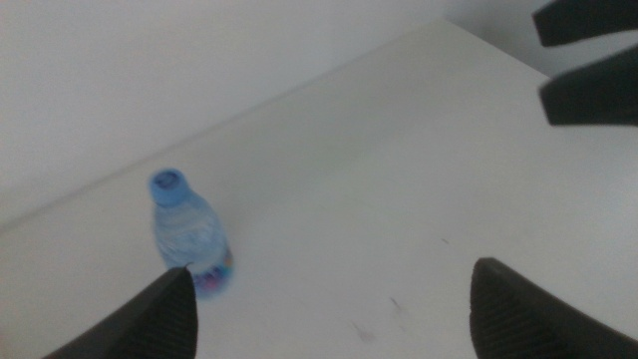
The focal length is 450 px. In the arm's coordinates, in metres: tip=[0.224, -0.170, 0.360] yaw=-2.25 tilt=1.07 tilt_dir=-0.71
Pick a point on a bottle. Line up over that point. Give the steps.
Bottle: pixel (189, 235)
Going straight down, the gripper lands: below the picture
Offset right in the picture ≈ -0.114 m
Offset up in the picture ≈ 0.183 m
Picture right, in the arm's axes = (cos(yaw), sin(yaw)) = (cos(-2.25), sin(-2.25)) = (-0.628, -0.778)
Picture up, in the arm's axes = (-sin(yaw), cos(yaw)) = (0.778, -0.628)
Move = offset right × picture right + offset up × picture up = -0.114 × (-0.628, -0.778) + 0.183 × (0.778, -0.628) = (0.214, -0.026) m
Target = tip + move = (0.224, -0.170) + (0.214, -0.026) = (0.438, -0.196) m
Distance to move = √(0.214² + (-0.026)²) = 0.216 m
Lined up before the move (within 0.02 m)? 0.216 ≥ 0.02, so no
